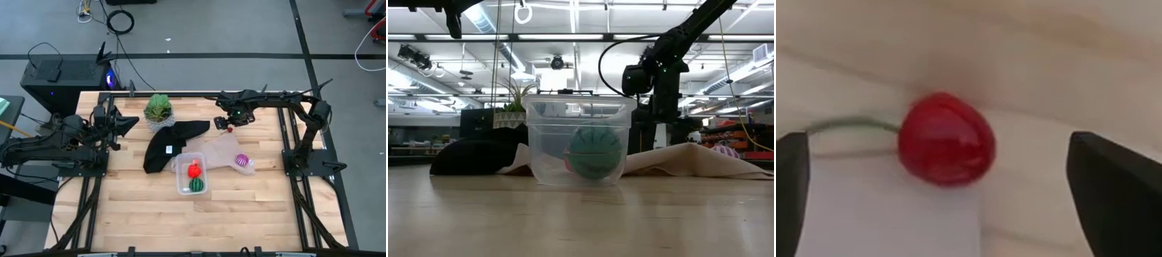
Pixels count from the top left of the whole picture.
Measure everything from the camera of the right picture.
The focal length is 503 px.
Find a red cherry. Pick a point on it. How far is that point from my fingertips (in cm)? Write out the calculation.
Where the fingertips would meet: at (949, 150), depth ≈ 10.9 cm
Red cherry: at (947, 139), depth ≈ 13.2 cm
Forward = object depth − fingertip depth = 13.2 − 10.9 = 2.3 cm
Right of the fingertips ≈ 0.2 cm
Down from the fingertips ≈ 0.1 cm
Total distance = √(forward² + right² + down²) = √(2.3² + 0.2² + 0.1²) = 2.3 cm
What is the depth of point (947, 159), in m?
0.133
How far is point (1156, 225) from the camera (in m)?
0.078
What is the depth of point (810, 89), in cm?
14.1
